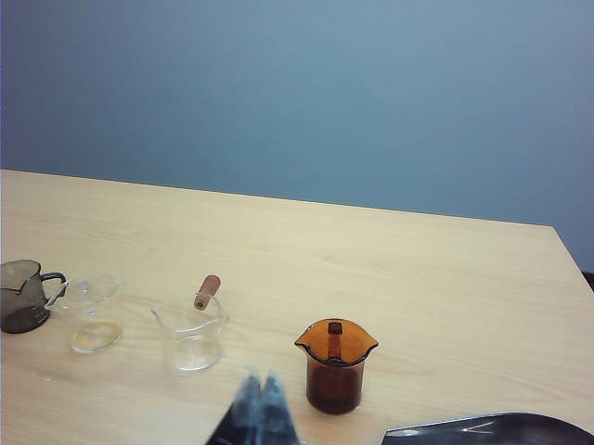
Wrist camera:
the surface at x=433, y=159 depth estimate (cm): 87.6
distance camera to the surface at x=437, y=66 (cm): 80.4
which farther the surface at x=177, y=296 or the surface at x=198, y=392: surface at x=177, y=296
